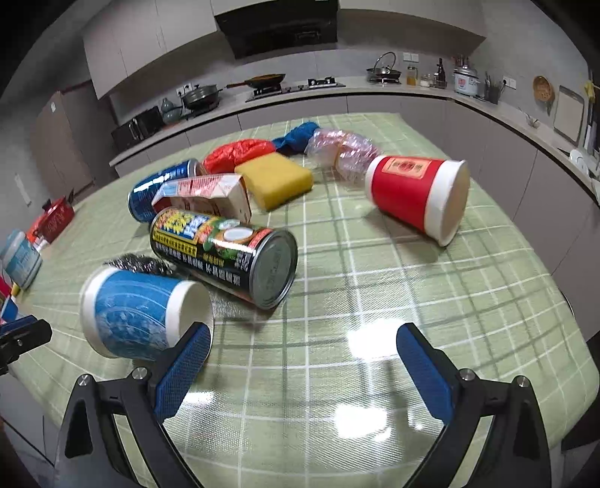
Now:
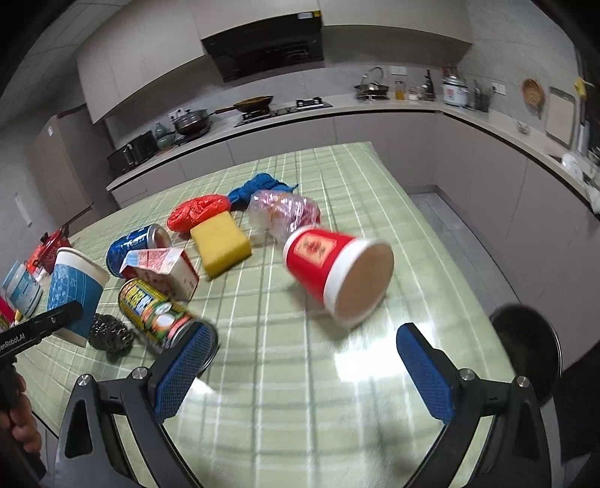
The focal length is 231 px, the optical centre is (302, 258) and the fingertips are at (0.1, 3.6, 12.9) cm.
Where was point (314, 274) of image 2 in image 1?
[412, 188]
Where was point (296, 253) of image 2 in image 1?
[387, 172]
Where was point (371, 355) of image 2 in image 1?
[468, 274]
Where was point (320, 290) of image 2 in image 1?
[417, 205]
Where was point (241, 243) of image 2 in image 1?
[303, 174]
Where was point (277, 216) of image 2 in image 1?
[344, 150]
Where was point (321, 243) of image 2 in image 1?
[414, 162]
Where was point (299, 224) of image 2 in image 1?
[369, 158]
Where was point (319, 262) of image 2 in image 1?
[418, 176]
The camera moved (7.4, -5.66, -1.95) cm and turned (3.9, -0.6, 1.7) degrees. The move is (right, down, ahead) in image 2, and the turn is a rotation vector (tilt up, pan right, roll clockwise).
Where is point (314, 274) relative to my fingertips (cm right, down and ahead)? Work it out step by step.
Same point in image 1: (412, 188)
Lens distortion: too large to triangulate
Depth by eye ≈ 17.4 cm
Right of the camera = (x - centre x) · depth / focal length = (314 - 302) · 17.4 / 231 = 0.9 cm
Down from the camera = (y - centre y) · depth / focal length = (274 - 258) · 17.4 / 231 = 1.2 cm
Offset = (right, down, depth) - fingertips = (0.9, 1.2, 17.4) - (0.1, 3.6, 12.9) = (0.8, -2.4, 4.5) cm
If I closed now, would that point be between the fingertips? no
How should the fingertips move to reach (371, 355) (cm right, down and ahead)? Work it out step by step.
Same point in image 1: (468, 274)
Lens distortion: too large to triangulate
Depth by eye ≈ 16.5 cm
Right of the camera ≈ 5.5 cm
Down from the camera ≈ 7.6 cm
Offset = (right, down, depth) - fingertips = (5.5, 7.6, 16.5) - (0.1, 3.6, 12.9) = (5.4, 4.0, 3.6) cm
If I closed now, would that point be between the fingertips? no
